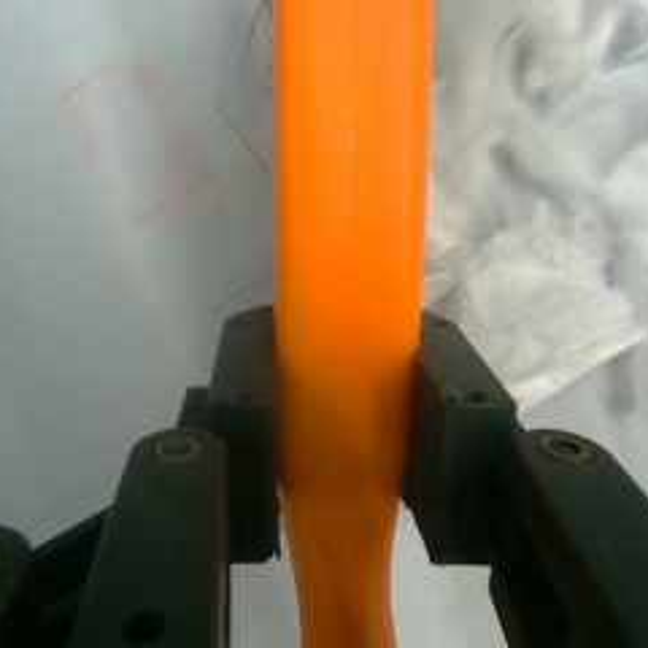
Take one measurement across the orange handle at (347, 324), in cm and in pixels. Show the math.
True size ~ 2.1 cm
Opposite edges: (279, 324), (417, 324)
Size in pixels = 417 - 279 = 138 px
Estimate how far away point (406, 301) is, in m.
0.087
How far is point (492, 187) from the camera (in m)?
0.167
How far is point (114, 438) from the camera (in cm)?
15.9
